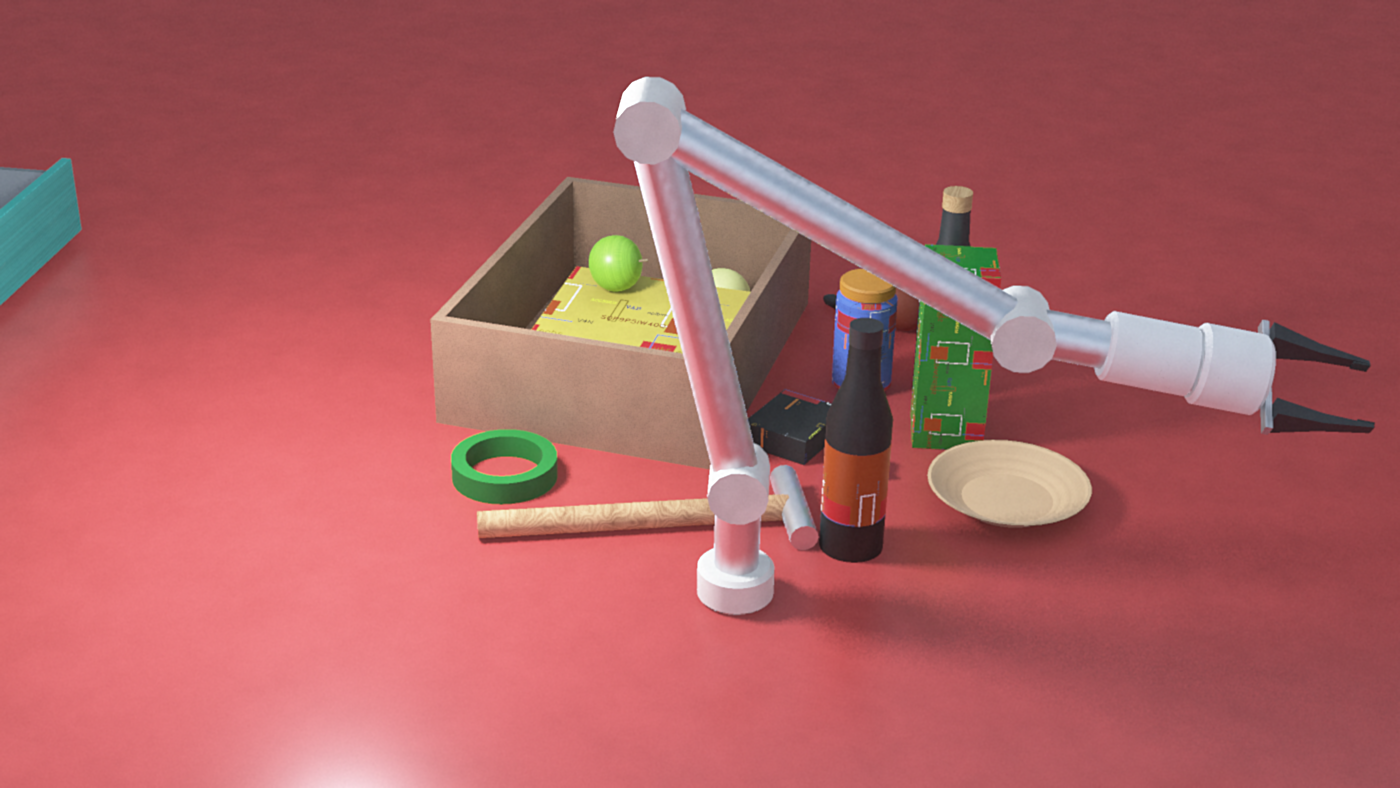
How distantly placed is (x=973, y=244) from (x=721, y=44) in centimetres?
83.6

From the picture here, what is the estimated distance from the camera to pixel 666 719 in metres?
1.52

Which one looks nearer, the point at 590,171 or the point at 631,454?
the point at 631,454

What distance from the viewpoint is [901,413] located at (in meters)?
1.97

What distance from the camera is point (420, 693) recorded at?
1.54 meters

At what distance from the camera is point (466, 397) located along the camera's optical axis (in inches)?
75.20

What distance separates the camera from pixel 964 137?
105.93 inches

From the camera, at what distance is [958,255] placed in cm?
185.6

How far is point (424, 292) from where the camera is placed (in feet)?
7.24

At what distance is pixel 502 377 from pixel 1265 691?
792 mm

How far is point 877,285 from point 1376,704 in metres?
0.66

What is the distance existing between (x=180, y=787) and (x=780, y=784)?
18.22 inches

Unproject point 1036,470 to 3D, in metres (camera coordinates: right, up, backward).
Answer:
(0.335, -0.076, -1.858)

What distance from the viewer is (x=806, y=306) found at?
7.200 ft

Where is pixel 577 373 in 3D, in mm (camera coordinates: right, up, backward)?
(-122, 20, -1857)

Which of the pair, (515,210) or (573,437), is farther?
(515,210)

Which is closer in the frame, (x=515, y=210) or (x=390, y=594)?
(x=390, y=594)
